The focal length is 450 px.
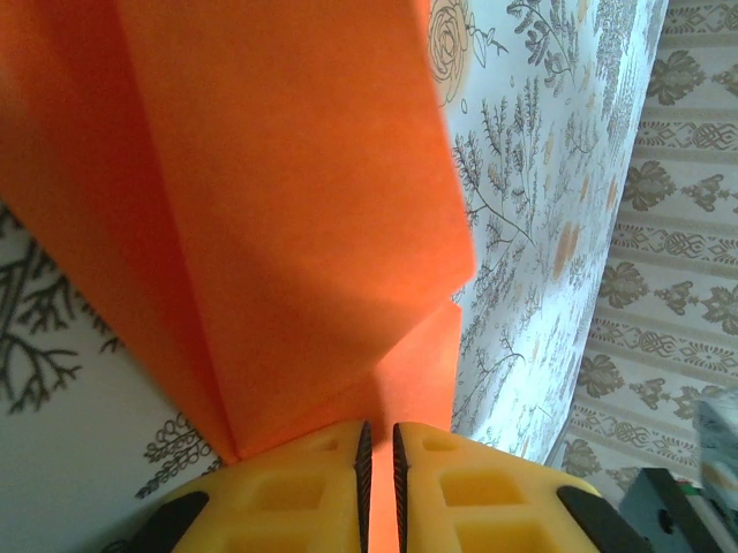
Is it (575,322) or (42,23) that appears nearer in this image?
(42,23)

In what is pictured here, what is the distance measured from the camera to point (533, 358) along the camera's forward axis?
0.951 ft

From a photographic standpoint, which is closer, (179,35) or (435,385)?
(179,35)

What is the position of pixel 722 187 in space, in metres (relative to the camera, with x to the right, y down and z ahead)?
(0.440, -0.114, 0.560)

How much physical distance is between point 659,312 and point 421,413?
62.2 centimetres

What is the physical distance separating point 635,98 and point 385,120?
49.1 centimetres

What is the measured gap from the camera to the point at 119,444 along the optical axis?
55 mm

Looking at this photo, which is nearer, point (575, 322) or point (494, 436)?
point (494, 436)

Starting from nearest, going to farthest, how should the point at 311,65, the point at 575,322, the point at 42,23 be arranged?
the point at 42,23, the point at 311,65, the point at 575,322

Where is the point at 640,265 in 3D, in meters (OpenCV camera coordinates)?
(0.370, -0.016, 0.617)

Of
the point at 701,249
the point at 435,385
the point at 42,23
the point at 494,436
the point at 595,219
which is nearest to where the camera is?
the point at 42,23

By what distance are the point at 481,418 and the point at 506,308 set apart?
5.3 centimetres

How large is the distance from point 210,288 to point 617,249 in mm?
680

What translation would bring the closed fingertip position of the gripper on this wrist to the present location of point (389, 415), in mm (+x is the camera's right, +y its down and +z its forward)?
(2, -3, 9)

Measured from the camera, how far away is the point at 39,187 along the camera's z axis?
0.043 m

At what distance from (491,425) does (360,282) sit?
7.02 inches

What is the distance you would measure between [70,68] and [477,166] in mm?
111

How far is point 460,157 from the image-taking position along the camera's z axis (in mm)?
123

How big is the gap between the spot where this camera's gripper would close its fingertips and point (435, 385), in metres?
0.033

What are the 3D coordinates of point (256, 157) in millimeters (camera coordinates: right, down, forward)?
(-16, -16, 61)

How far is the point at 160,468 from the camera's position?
0.061m

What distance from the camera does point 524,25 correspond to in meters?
0.142

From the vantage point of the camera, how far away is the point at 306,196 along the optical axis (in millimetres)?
69

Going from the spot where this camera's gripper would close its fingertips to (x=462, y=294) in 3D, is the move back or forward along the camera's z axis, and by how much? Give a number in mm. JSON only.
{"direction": "forward", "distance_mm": 55}

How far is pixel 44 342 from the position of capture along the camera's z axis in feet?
0.150

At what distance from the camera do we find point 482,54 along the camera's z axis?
0.395 ft

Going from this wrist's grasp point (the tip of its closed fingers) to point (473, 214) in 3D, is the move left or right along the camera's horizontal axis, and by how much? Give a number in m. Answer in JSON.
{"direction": "right", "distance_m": 0.030}
